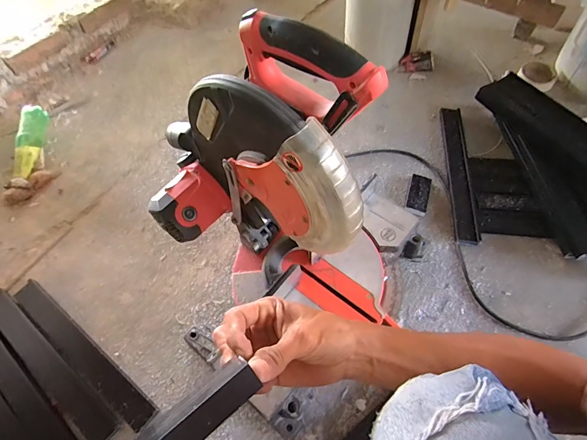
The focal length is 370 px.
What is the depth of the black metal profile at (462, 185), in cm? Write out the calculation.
Opposite edges: (447, 108), (469, 244)
Actual size ~ 31.0 cm
Apparent size = sqrt((469 - 447)**2 + (244 - 108)**2) = 138 px
Depth = focal length * actual size / apparent size = 370 * 31.0 / 138 = 83.1 cm
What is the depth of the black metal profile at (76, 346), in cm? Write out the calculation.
Opposite edges: (20, 288), (147, 420)
Actual size ~ 34.2 cm
Apparent size = sqrt((147 - 20)**2 + (420 - 288)**2) = 183 px
Depth = focal length * actual size / apparent size = 370 * 34.2 / 183 = 69.1 cm
